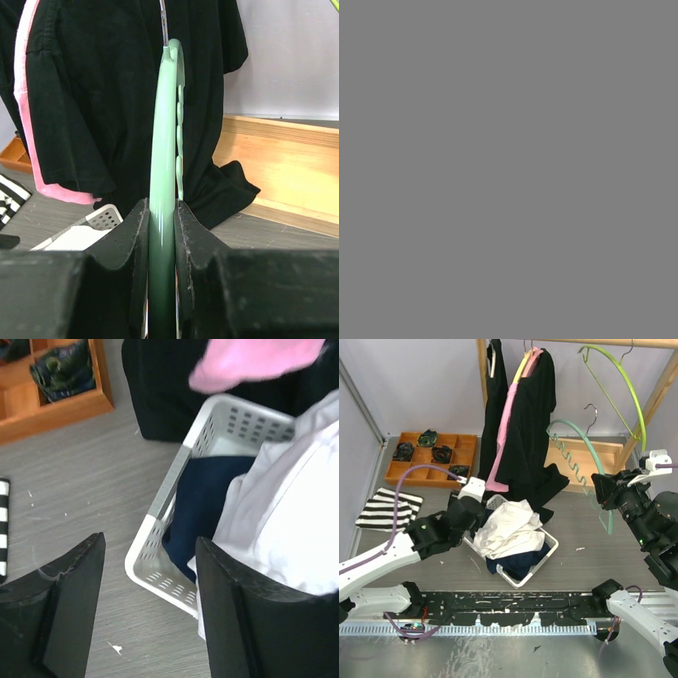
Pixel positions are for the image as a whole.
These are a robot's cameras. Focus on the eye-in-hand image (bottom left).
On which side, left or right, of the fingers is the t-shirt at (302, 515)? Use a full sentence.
The t-shirt at (302, 515) is positioned to the gripper's right.
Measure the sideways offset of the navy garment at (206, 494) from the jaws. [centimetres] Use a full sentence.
The lateral offset of the navy garment at (206, 494) from the gripper fingertips is 5.7 centimetres right.
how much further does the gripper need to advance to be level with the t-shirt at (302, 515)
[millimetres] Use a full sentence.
Along the tool axis, the t-shirt at (302, 515) sits beyond the tool tip by 16 millimetres.
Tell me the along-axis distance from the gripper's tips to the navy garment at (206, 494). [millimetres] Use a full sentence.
Looking down the gripper's axis, the fingertips are behind the navy garment at (206, 494) by 114 millimetres.
